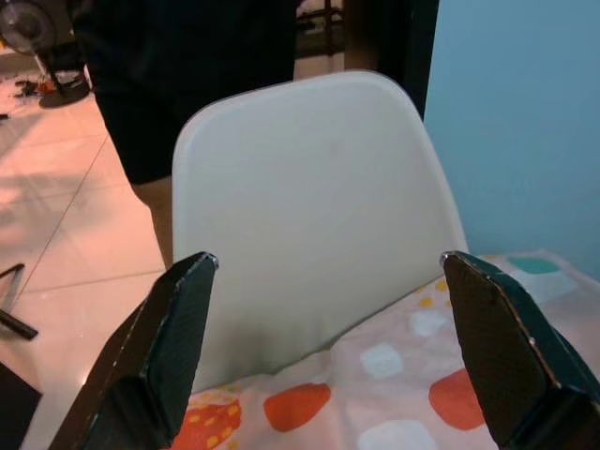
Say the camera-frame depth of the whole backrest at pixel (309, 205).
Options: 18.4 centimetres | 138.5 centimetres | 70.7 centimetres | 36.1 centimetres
36.1 centimetres
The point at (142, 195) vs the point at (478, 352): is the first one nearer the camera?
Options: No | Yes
No
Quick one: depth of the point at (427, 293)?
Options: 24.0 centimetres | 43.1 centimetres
43.1 centimetres
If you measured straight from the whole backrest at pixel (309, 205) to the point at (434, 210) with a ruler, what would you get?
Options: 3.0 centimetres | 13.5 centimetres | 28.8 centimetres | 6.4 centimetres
13.5 centimetres
